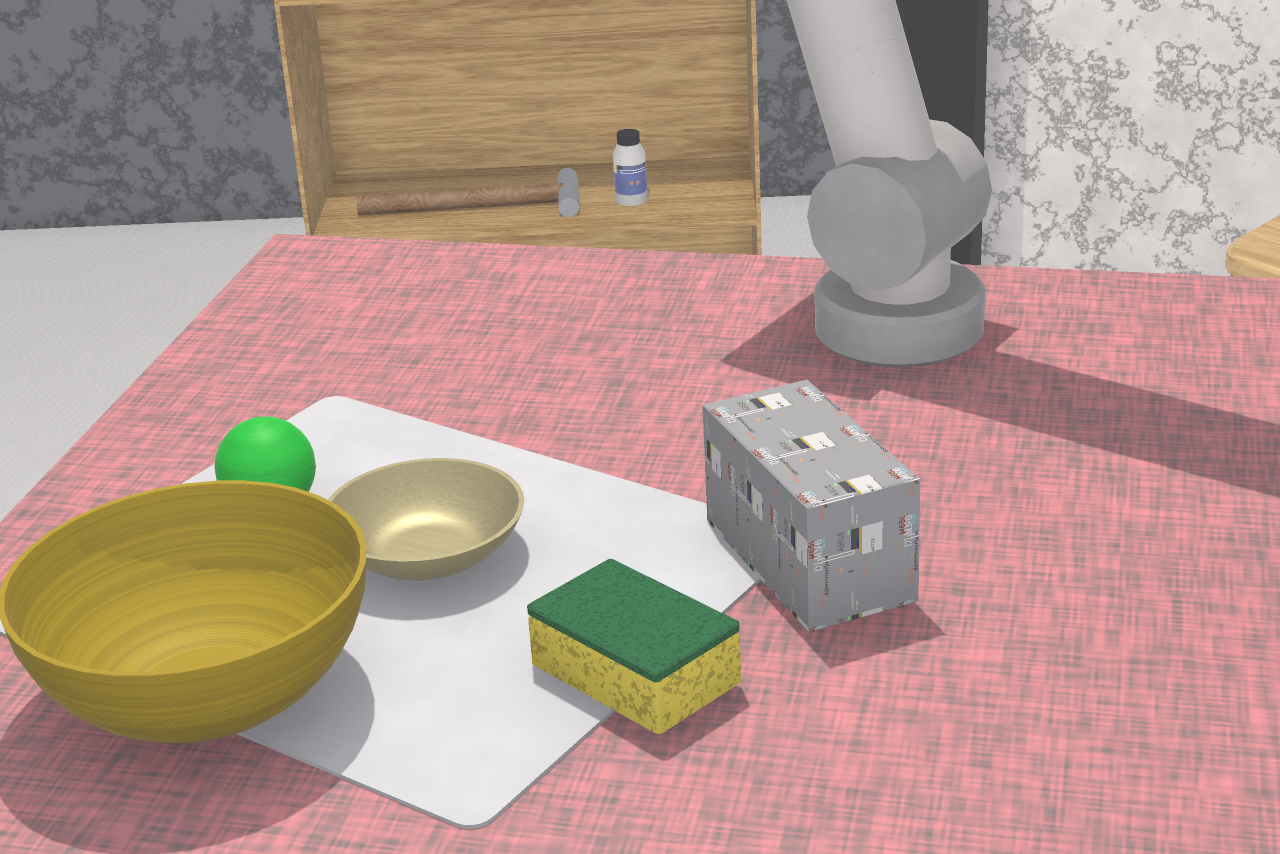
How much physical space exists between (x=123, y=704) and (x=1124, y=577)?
1.686 feet

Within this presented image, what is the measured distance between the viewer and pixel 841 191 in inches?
50.89

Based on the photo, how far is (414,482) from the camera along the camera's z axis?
1.180 meters

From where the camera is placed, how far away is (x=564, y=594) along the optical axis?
1.037 metres

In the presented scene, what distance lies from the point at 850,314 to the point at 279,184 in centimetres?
242.3

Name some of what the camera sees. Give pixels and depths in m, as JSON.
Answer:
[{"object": "bowl", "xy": [187, 607], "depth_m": 1.083}]

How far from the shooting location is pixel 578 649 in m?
1.010

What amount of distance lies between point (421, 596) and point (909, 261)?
384mm

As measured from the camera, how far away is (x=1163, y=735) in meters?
0.975

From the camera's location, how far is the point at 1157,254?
276.4cm

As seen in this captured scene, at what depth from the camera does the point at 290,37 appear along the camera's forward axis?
102.75 inches

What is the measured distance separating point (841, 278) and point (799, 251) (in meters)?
2.032

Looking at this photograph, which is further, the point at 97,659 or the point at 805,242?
the point at 805,242

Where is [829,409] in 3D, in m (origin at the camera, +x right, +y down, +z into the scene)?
(0.101, -0.009, 1.115)

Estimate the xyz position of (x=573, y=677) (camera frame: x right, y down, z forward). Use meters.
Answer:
(-0.033, 0.123, 1.023)

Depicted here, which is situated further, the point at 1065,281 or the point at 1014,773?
the point at 1065,281

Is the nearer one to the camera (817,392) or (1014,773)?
(1014,773)

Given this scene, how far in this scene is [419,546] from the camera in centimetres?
114.8
